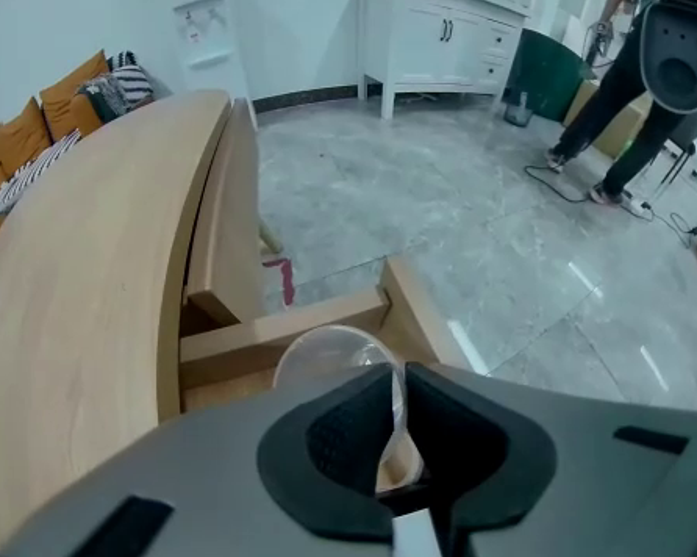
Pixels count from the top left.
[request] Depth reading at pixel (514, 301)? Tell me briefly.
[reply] Pixel (514, 301) is at a depth of 53.7 centimetres.
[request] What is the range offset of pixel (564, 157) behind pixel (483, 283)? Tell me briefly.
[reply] The extra depth of pixel (564, 157) over pixel (483, 283) is 21.0 centimetres.
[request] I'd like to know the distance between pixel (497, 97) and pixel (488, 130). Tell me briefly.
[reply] Between pixel (497, 97) and pixel (488, 130), the distance is 42.7 centimetres.
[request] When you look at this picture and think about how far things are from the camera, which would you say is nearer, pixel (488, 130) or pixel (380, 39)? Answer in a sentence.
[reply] When pixel (488, 130) and pixel (380, 39) are compared by distance to the camera, the closer is pixel (380, 39).
